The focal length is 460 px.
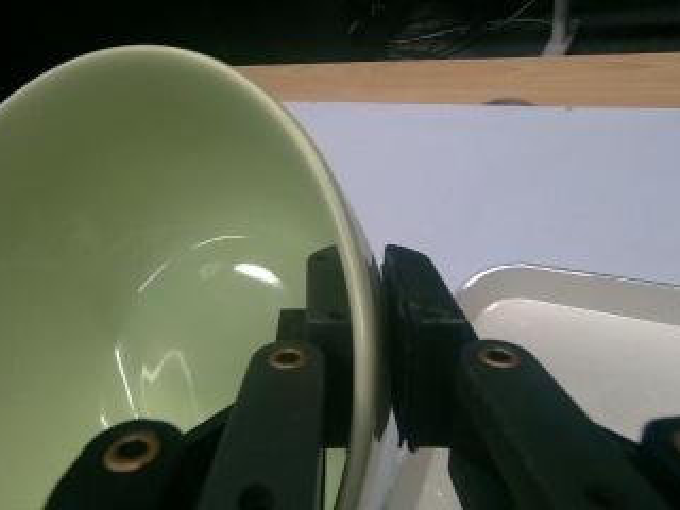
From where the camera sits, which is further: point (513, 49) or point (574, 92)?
point (513, 49)

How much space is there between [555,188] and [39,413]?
0.893ft

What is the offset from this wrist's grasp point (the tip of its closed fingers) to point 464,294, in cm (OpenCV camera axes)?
(5.5, 1.2, 11.2)

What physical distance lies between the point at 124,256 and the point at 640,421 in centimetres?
20.9

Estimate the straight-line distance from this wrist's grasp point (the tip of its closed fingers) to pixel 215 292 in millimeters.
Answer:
80

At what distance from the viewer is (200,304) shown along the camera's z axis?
0.568ft

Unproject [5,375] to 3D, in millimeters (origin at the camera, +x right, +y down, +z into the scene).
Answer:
(-120, 43, 160)

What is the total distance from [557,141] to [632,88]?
9.6 centimetres

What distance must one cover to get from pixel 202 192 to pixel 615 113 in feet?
0.866

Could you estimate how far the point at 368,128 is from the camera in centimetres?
35.1

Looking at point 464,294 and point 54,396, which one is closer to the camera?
point 54,396

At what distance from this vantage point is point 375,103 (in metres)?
0.370

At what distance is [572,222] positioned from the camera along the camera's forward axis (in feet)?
0.818

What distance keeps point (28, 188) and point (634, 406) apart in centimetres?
24.0

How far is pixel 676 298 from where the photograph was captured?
0.195 metres

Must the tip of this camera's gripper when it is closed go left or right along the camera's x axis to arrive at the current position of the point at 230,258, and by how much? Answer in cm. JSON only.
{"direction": "left", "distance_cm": 4.7}

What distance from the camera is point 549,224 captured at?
0.252 meters

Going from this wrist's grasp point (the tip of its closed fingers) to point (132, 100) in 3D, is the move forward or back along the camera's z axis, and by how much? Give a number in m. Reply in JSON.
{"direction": "forward", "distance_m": 0.020}

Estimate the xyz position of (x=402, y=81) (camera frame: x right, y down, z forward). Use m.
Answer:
(0.056, -0.156, 0.418)

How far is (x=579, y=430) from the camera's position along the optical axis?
0.055 meters

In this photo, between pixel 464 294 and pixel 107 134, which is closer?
pixel 107 134

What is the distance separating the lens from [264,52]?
1471 millimetres

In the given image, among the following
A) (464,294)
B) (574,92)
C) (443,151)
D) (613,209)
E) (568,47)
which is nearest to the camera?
(464,294)

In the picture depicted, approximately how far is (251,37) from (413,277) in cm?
152.2

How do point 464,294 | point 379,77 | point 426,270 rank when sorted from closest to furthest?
1. point 426,270
2. point 464,294
3. point 379,77

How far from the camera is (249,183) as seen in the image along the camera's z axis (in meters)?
0.160

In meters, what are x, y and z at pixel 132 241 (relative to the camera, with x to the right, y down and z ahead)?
(-0.081, -0.005, 0.177)
